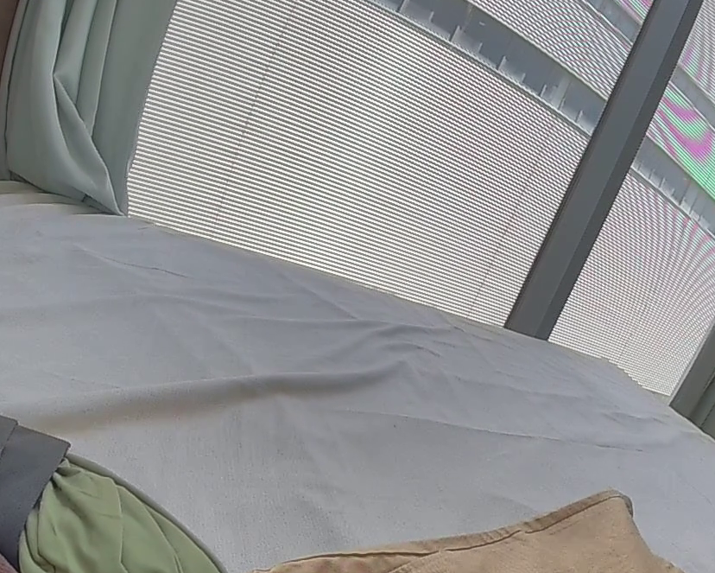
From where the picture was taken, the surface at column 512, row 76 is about 1244 mm away.
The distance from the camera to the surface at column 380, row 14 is 1101 mm.
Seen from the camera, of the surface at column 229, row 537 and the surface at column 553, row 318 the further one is the surface at column 553, row 318.
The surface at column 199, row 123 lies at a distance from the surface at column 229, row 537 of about 1006 mm.
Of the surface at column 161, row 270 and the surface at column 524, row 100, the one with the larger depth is the surface at column 524, row 100.
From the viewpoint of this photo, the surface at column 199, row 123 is 1062 mm away.
